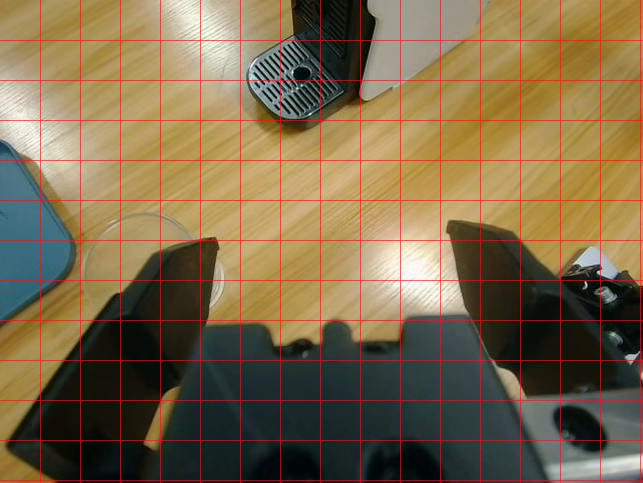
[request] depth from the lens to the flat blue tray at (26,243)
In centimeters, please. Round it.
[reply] 27 cm
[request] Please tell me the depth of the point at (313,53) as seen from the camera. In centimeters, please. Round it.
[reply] 30 cm
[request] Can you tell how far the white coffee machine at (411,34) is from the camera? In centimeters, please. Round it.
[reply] 27 cm
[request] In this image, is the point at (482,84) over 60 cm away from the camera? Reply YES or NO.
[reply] NO
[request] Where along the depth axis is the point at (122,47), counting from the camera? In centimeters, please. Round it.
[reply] 31 cm
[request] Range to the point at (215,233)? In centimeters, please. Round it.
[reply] 29 cm
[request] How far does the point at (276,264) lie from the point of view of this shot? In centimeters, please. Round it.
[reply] 29 cm
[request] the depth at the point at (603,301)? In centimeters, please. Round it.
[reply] 27 cm
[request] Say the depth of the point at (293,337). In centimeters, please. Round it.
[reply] 28 cm
